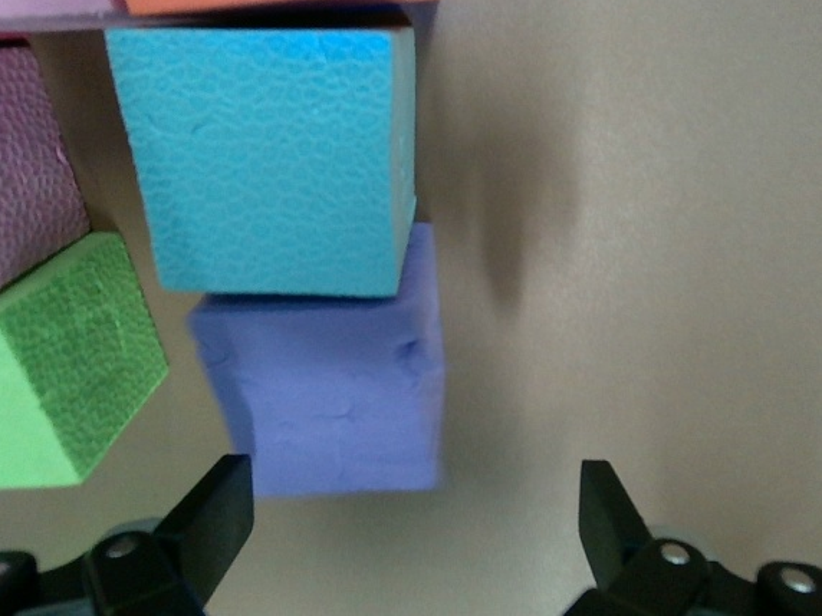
Input: Determine the lateral and vertical displacement of the end effector required to align it with the matte purple foam cube located at (x=326, y=392) in the gripper frame. (Unit: millimetres) Roughly is fine. Answer in a sentence.
Output: Along its own axes, the gripper should go toward the matte purple foam cube located at (x=326, y=392) by 22 mm to the left and 34 mm up.
Input: What is the fingertip distance to the cyan foam cube located at (x=263, y=165) (millimetres)? Roughly is fine. Reply in plain English.
Output: Distance from the fingertips to the cyan foam cube located at (x=263, y=165): 102 mm.
Input: Does the end effector have to travel left to line up with the green foam cube located at (x=61, y=365)? (yes/no)
Output: yes
Input: what depth is the green foam cube located at (x=61, y=365) at
(Unit: millimetres) Roughly is fine. Answer in a sentence.
Output: The depth of the green foam cube located at (x=61, y=365) is 162 mm.
Input: In the wrist cam view, is the green foam cube located at (x=61, y=365) up or down from where the gripper points, and by how much (millimetres)? Roughly is fine. Answer in a sentence.
Output: The gripper's vertical error to the green foam cube located at (x=61, y=365), expressed in its own frame, is 36 mm up.
